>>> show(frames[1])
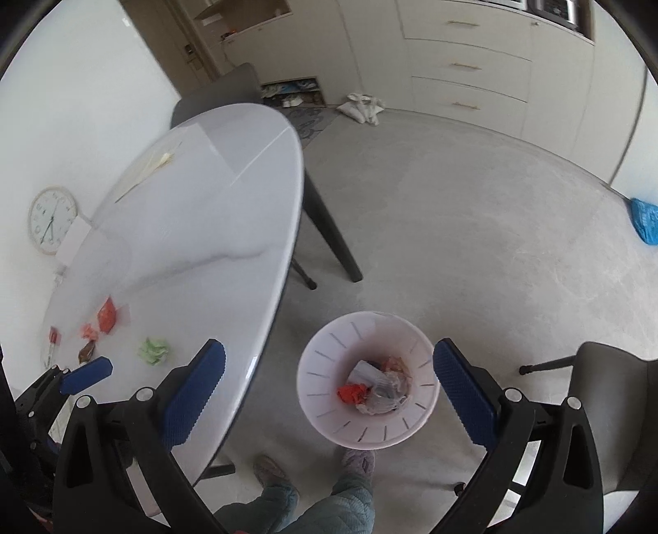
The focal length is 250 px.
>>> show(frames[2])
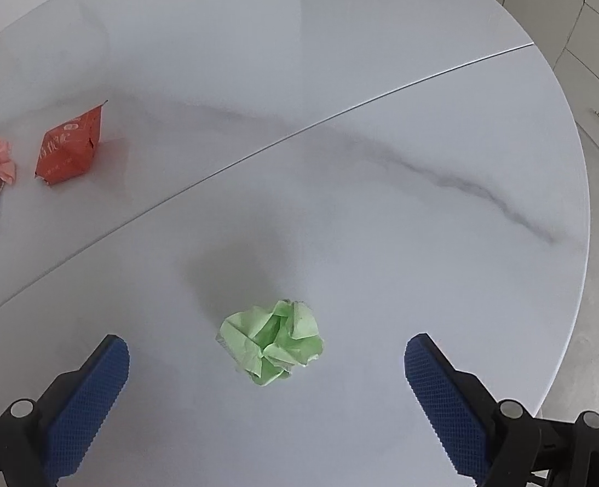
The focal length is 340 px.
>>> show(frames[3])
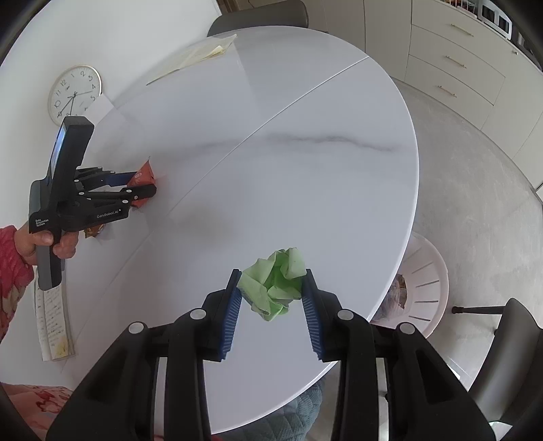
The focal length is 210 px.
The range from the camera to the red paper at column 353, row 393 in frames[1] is five hundred thirty-four millimetres.
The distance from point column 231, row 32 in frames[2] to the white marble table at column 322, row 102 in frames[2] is one hundred thirty-five millimetres.
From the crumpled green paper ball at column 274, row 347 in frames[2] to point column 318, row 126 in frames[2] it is one hundred forty-five millimetres.
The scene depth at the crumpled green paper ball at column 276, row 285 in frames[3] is one hundred thirteen millimetres.
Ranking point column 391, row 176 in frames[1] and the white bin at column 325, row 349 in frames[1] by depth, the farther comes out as point column 391, row 176 in frames[1].
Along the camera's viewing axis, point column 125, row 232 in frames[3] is two hundred fifty-one millimetres out.
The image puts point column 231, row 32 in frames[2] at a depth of two hundred seventy millimetres.
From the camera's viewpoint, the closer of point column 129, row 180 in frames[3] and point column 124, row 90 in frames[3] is point column 129, row 180 in frames[3].
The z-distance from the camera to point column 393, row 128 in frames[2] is two hundred thirteen millimetres.
